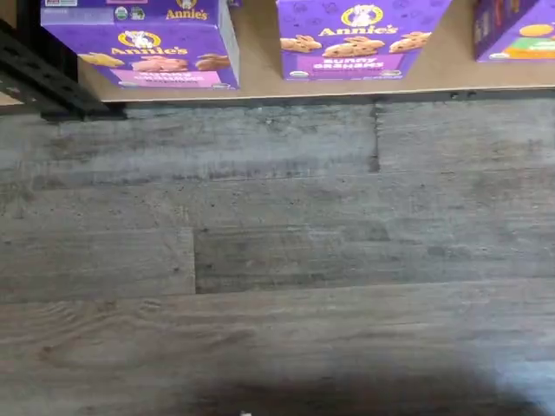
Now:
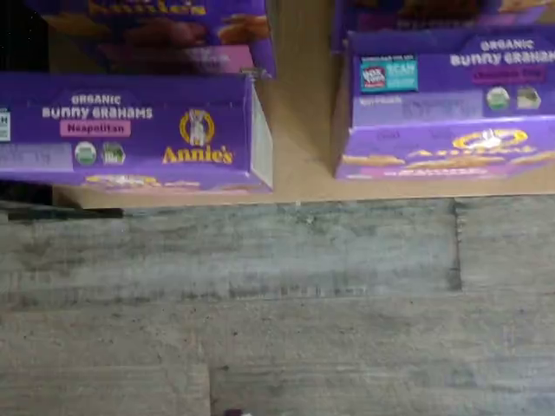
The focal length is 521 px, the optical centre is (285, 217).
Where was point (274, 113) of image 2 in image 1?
[240, 33]
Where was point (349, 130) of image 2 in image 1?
[276, 2]
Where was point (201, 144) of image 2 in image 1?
[189, 8]
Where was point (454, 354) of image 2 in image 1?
[373, 217]
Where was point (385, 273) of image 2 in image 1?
[324, 160]
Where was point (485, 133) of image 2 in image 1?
[356, 8]
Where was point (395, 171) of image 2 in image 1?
[319, 61]
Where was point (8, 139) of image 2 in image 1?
[75, 5]
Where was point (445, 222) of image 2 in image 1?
[368, 122]
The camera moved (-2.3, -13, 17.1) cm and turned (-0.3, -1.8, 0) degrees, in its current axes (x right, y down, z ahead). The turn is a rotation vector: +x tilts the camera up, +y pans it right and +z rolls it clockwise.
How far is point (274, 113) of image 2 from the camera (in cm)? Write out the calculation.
Same point in image 1: (240, 33)
Lens distortion: small
Without the rotation = (240, 33) rotated by (0.3, 1.8, 0) degrees = (256, 30)
Shift in y = 30 − 113 = -83 px
Pixels from centre = 30 − 217 = -187 px
Depth = (focal length × move down − pixels from centre × move ahead) / shift = (521 × (-13) − (-187) × 17.1) / (-83) = (-6773 − (-3197.7)) / (-83) = -3575.3 / (-83) = 43.1 cm
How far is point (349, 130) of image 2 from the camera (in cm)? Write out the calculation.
Same point in image 1: (276, 2)
Lens distortion: small
Without the rotation = (276, 2) rotated by (0.3, 1.8, 0) degrees = (292, -1)
Shift in y = -1 − 130 = -131 px
Pixels from centre = -1 − 217 = -218 px
Depth = (focal length × move down − pixels from centre × move ahead) / shift = (521 × (-13) − (-218) × 17.1) / (-131) = (-6773 − (-3727.8)) / (-131) = -3045.2 / (-131) = 23.2 cm
